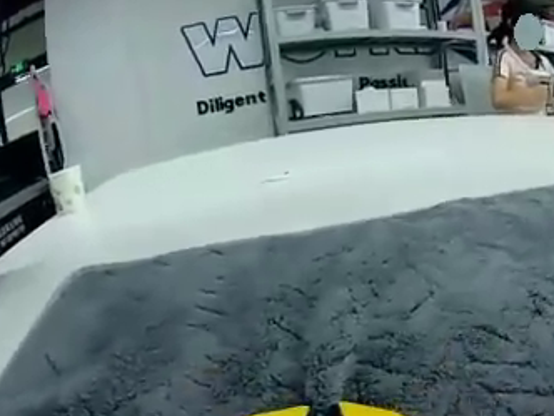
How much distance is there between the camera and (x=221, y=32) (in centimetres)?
252.3

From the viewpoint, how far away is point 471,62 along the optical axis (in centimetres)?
271.4

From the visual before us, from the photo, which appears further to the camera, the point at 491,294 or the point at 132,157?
the point at 132,157

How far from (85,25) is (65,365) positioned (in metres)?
2.988

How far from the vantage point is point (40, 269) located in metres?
0.330

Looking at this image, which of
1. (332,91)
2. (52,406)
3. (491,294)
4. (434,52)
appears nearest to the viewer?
(52,406)

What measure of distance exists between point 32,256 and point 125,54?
2.543 meters

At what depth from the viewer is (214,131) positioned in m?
2.728

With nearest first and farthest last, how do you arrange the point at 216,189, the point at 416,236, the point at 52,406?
the point at 52,406, the point at 416,236, the point at 216,189

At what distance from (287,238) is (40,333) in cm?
20.2

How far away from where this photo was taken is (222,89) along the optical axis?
2.652 m

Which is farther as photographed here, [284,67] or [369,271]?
[284,67]

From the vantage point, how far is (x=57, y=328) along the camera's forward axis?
0.198m

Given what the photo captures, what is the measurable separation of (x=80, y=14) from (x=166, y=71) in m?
0.952

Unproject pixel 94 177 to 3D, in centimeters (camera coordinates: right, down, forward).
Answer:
(-146.5, -27.3, 255.2)

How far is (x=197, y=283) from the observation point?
8.90 inches

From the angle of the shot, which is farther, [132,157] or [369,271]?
[132,157]

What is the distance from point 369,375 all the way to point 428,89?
2744 mm

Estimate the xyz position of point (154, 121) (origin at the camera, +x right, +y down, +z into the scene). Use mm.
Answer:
(-970, -694, 2608)

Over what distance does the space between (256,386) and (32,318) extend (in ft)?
0.702

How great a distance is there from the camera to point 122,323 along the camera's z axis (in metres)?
0.193

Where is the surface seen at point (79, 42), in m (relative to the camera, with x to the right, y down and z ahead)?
(-1.601, -1.350, 2.274)

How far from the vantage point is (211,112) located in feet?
8.815
